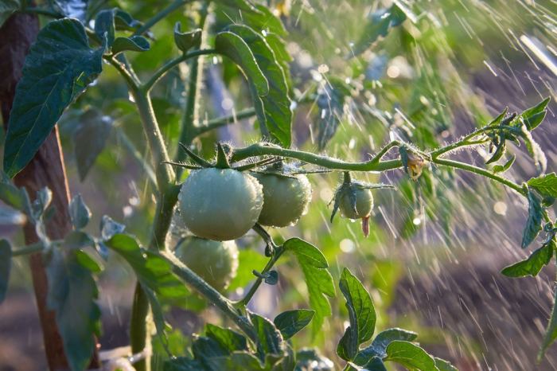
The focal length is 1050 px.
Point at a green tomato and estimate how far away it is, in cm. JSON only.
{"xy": [220, 203], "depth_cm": 62.2}
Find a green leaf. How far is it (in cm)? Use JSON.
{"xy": [48, 88], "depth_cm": 62.1}
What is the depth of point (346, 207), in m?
0.669
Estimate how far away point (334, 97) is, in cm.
86.2
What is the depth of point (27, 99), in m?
0.618
